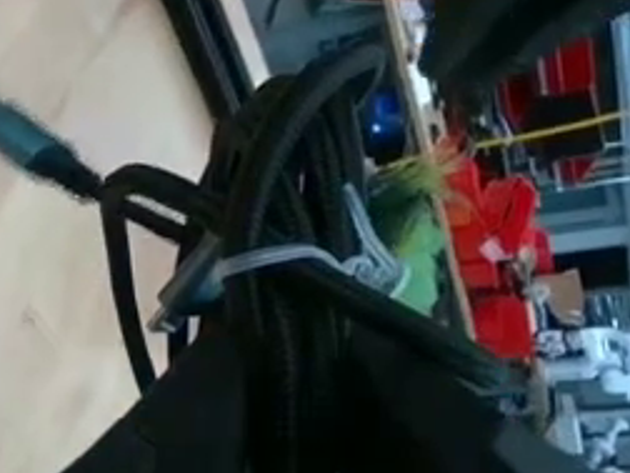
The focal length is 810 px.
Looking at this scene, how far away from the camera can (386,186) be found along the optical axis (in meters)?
0.61

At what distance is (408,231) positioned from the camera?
597 mm

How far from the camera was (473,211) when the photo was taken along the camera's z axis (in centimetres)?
300.2

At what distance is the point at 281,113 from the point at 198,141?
53.5 centimetres

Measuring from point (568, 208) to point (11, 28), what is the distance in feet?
17.30

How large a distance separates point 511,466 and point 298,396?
0.115 ft

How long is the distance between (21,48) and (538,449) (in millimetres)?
405

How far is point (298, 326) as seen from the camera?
0.10 m

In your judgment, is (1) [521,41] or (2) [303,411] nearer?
(2) [303,411]

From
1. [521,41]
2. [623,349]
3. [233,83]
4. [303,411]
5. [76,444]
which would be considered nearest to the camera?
[303,411]

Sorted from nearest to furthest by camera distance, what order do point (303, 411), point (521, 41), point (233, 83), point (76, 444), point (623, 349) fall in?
1. point (303, 411)
2. point (521, 41)
3. point (76, 444)
4. point (233, 83)
5. point (623, 349)

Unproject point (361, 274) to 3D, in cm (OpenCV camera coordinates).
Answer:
(0.6, 0.5, 11.5)

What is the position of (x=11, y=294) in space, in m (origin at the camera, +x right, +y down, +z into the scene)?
(-0.148, 0.028, 0.378)

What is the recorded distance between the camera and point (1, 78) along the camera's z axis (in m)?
0.39

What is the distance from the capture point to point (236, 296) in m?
0.10

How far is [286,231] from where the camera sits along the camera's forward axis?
0.352 ft

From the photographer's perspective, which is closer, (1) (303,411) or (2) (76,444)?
(1) (303,411)

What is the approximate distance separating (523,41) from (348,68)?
16.2 centimetres

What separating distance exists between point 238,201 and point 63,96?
14.99 inches

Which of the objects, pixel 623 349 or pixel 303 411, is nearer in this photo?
pixel 303 411

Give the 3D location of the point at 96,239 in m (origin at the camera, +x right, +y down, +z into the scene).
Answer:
(-0.130, 0.002, 0.464)

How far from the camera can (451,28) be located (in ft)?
0.86

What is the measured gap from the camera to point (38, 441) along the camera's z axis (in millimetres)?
384
